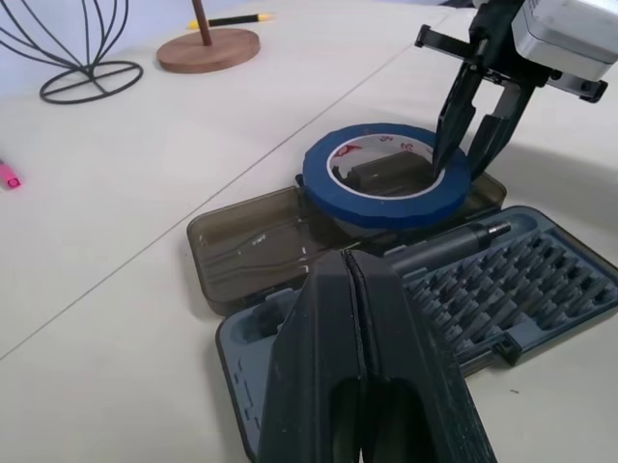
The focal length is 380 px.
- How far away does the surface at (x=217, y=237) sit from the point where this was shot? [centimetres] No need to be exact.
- Depth: 24 cm.
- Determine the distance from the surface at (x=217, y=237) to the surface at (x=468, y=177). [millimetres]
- Looks like 162 mm.
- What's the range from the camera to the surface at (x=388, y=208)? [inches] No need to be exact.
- Around 9 in.
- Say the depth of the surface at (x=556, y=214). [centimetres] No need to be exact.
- The camera is 24 cm from the surface at (x=556, y=214).
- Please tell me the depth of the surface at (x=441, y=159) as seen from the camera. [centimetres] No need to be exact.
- I'd say 24 cm.
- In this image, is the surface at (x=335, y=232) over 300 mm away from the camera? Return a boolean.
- false
